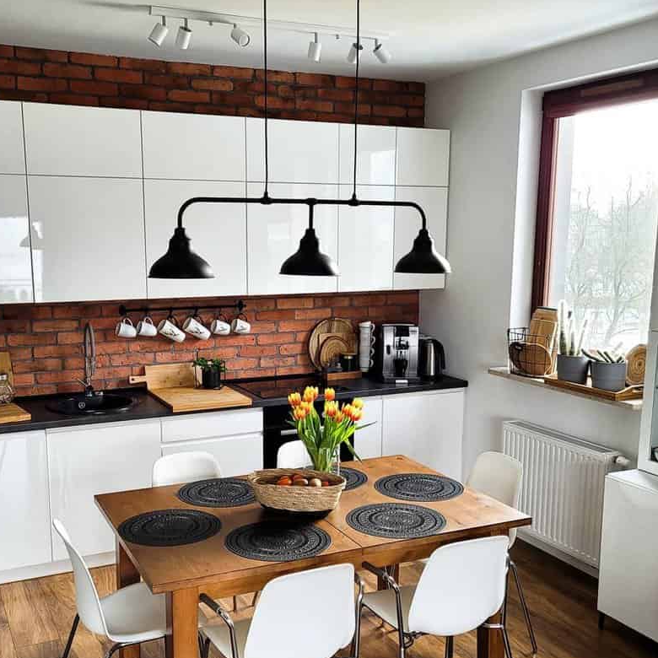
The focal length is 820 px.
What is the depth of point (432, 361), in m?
5.33
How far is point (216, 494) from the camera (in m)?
3.39
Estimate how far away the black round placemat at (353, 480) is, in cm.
360.4
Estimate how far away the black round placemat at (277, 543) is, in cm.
287.5
